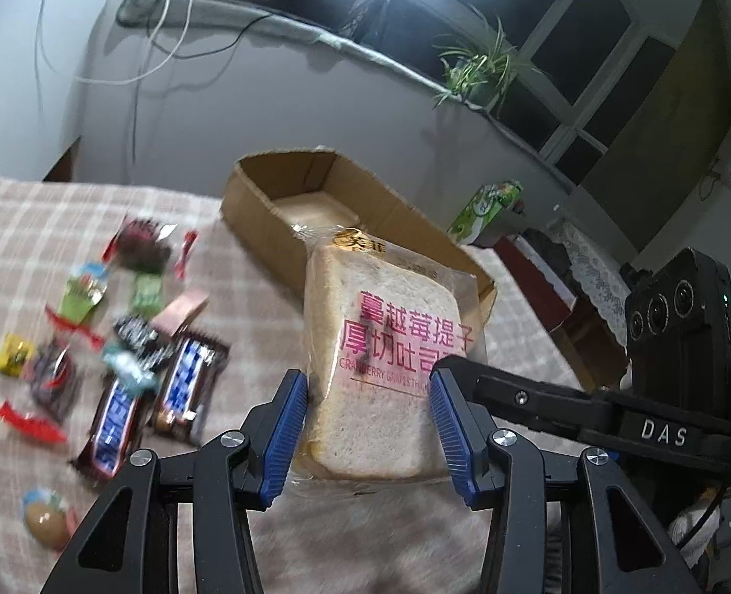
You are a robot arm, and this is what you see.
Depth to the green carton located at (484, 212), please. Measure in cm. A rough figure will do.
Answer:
Around 93 cm
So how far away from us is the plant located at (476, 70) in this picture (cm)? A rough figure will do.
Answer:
Around 58 cm
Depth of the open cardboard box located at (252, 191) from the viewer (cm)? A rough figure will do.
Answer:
Around 24 cm
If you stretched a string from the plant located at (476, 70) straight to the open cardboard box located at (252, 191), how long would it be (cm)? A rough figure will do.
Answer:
Around 66 cm
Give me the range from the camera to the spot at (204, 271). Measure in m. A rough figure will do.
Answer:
Around 0.25 m
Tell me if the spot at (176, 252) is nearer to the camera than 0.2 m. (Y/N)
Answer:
N
